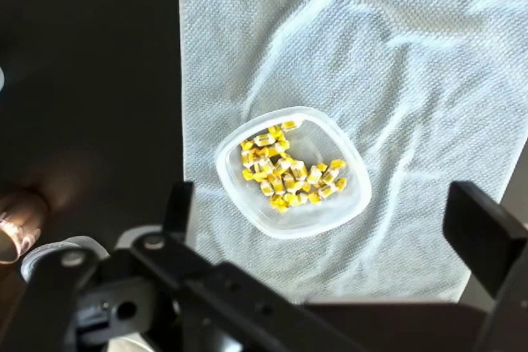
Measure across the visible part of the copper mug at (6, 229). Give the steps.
Real size ≈ 10.8 cm
Opposite edges: (5, 195), (8, 263)
Size in pixels = sqrt((8 - 5)^2 + (263 - 195)^2) = 68 px
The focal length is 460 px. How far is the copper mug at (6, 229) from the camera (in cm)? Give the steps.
Distance from the camera = focal length * real size / size in pixels = 460 * 10.8 / 68 = 73.1 cm
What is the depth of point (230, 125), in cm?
60.4
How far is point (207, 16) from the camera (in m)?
0.544
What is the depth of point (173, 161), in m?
0.660
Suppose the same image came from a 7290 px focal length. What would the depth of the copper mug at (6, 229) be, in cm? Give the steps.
Distance from the camera = focal length * real size / size in pixels = 7290 * 10.8 / 68 = 1157.8 cm
